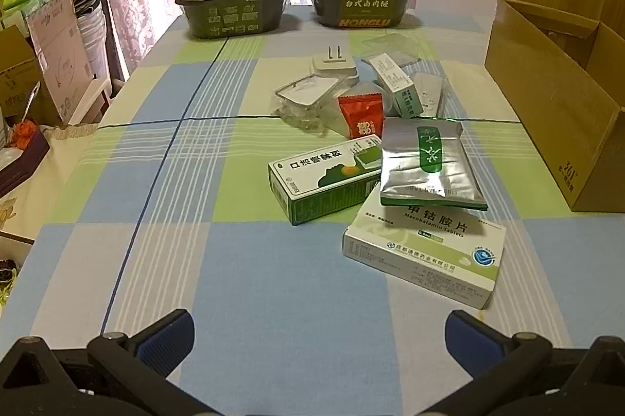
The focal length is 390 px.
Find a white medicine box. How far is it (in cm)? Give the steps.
Position in the image: (424, 255)
Endpoints: (356, 214), (499, 271)
Apparent span = √((499 - 356)² + (271 - 214)²) = 154 px
Actual span ≈ 12.0 cm
Depth = focal length × actual span / apparent span = 390 × 12.0 / 154 = 30.4 cm
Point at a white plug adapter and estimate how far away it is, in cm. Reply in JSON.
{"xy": [334, 65], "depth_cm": 48.2}
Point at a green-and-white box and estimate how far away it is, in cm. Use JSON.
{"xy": [324, 180], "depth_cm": 32.4}
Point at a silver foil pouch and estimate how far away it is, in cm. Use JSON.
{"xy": [427, 165], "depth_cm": 28.7}
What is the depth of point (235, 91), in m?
0.489
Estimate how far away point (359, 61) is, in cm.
55.1
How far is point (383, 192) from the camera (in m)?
0.282
